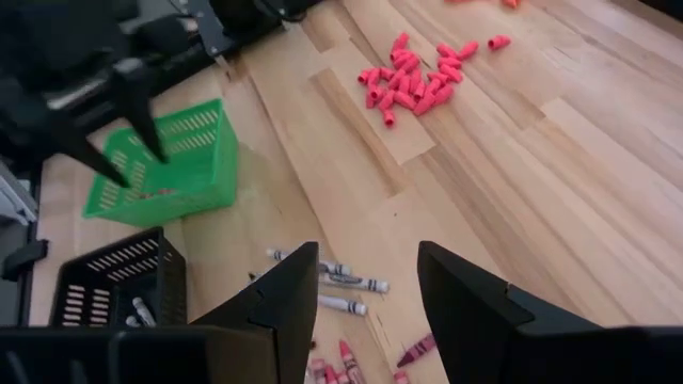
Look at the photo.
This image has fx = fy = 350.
- the crayon located at 352,369 relative to gripper (cm; use signs: + is right and down and forward): -0.1, 15.6, 9.8
- gripper tip distance to the green tray located at 184,195 (cm): 26.9
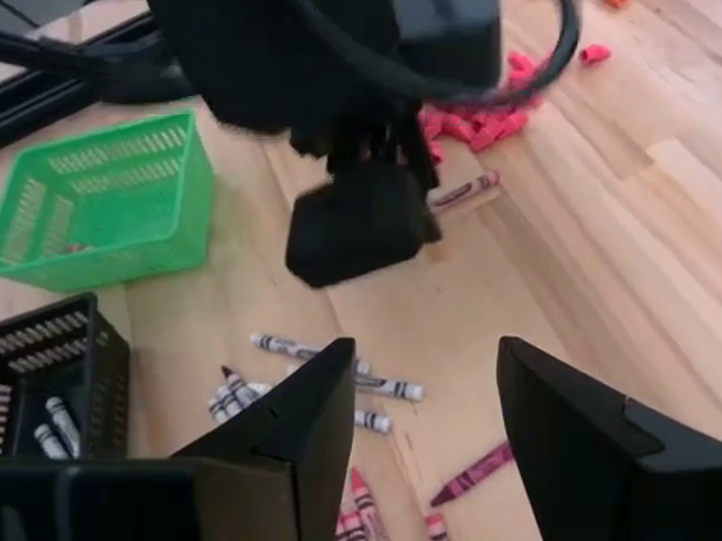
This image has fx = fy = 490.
- the pink crayon located at 434,520 relative to gripper (cm; use signs: + is right and down and forward): 1.4, 14.7, 9.0
- gripper tip distance to the green tray located at 99,223 (cm): 38.7
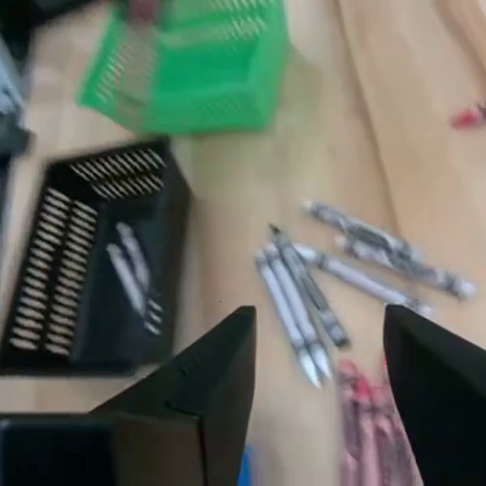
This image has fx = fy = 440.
- the green tray located at 185,73 relative to gripper (cm; positive means right and down and forward): -9.7, -6.4, 31.7
- gripper tip distance to the black tray located at 74,330 (cm): 26.6
